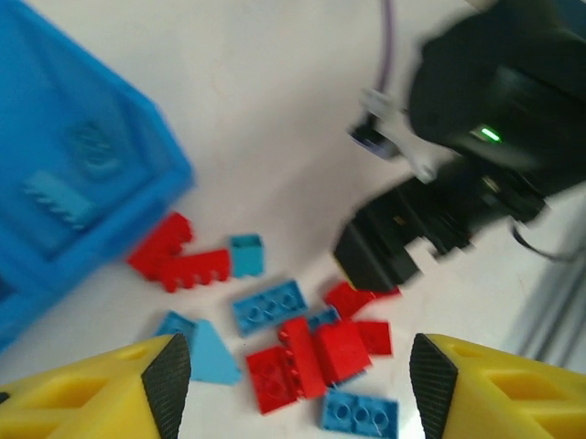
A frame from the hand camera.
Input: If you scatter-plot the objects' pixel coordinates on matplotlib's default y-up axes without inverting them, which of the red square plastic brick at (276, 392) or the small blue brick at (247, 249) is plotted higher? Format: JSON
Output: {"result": "the red square plastic brick"}
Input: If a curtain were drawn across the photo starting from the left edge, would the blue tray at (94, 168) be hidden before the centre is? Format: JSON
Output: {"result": "yes"}
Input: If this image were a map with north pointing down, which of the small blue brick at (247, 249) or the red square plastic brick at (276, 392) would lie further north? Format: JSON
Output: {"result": "the red square plastic brick"}
